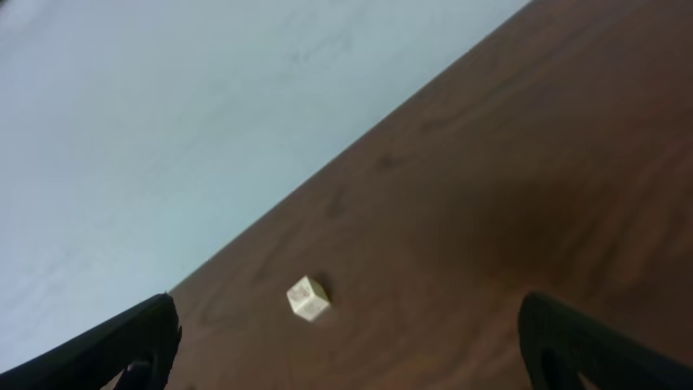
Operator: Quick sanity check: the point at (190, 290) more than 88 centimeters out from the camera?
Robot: no
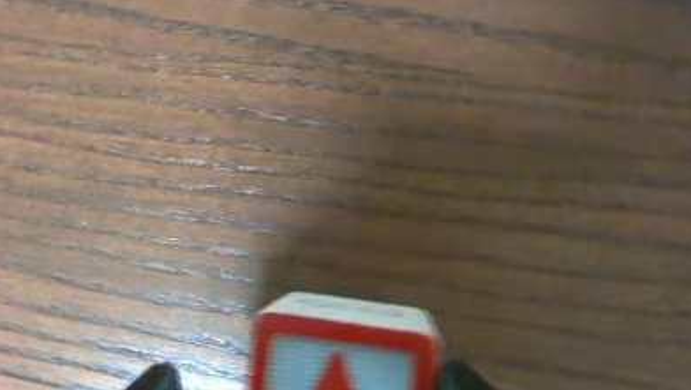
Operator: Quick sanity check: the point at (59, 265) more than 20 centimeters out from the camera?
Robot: no
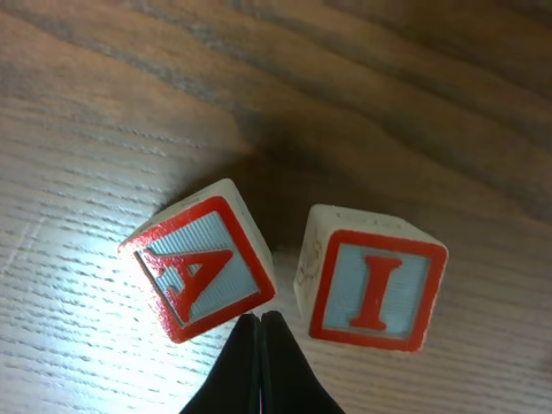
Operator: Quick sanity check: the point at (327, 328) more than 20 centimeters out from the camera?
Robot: no
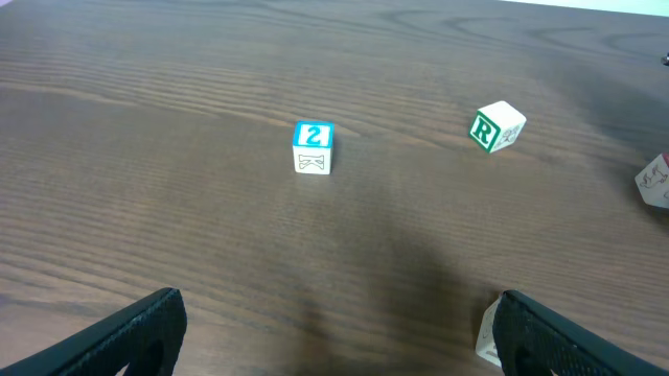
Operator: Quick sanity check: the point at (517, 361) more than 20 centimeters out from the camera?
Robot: no
